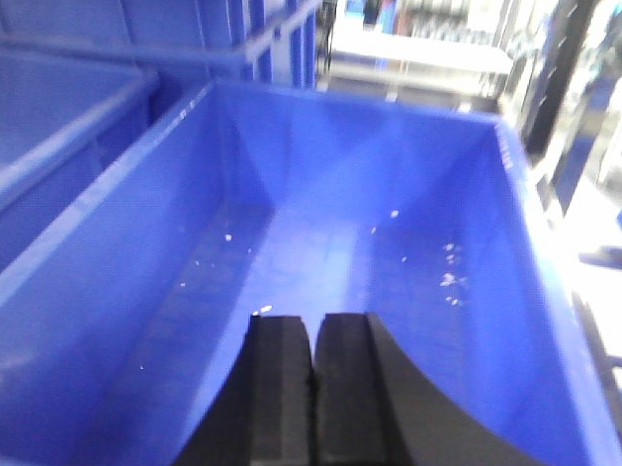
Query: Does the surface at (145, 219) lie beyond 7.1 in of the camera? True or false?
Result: True.
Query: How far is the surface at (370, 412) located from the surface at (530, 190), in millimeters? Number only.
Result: 400
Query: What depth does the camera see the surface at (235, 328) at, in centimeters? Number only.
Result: 49.2
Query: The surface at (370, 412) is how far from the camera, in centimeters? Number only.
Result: 8.4
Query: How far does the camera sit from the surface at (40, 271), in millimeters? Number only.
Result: 316
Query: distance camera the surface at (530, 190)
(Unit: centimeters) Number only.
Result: 43.3
